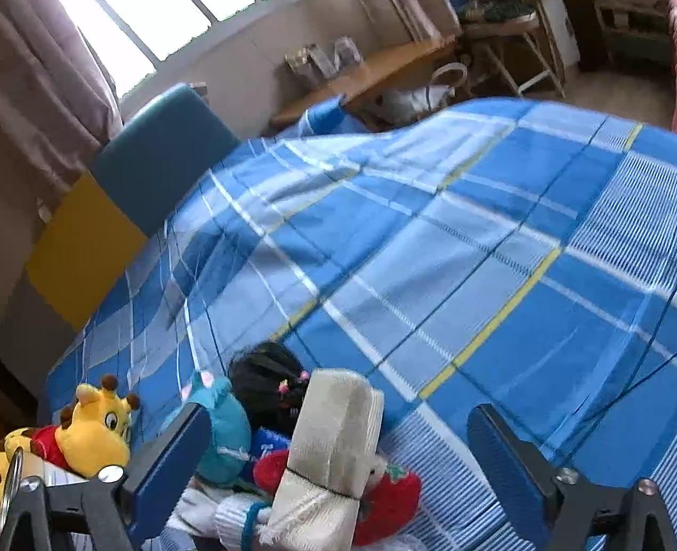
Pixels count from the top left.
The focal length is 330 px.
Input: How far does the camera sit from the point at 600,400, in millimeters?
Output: Estimated at 137 mm.
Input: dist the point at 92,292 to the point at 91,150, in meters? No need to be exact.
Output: I get 0.46 m.
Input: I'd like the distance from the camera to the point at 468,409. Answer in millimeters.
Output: Close to 186 mm.
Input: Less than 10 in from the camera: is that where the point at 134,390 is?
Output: No
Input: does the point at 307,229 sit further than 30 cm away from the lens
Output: Yes
